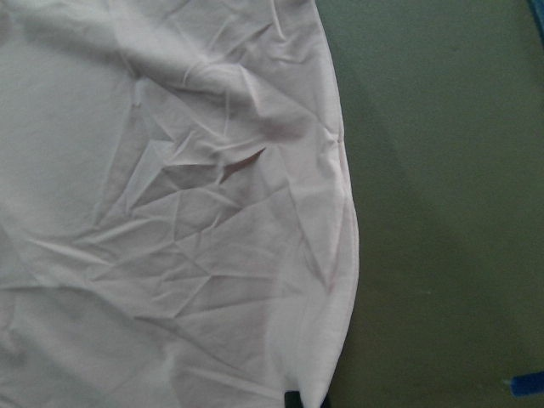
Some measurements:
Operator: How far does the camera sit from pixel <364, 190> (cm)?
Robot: Roughly 21.0 cm.
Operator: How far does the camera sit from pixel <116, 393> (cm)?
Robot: Roughly 22.3 cm.
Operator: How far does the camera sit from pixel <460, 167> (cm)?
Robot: Roughly 20.4 cm.
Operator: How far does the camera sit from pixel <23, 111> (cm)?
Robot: Roughly 23.4 cm.
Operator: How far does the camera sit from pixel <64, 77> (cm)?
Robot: Roughly 23.1 cm.
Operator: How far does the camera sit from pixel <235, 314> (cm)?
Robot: Roughly 21.7 cm.
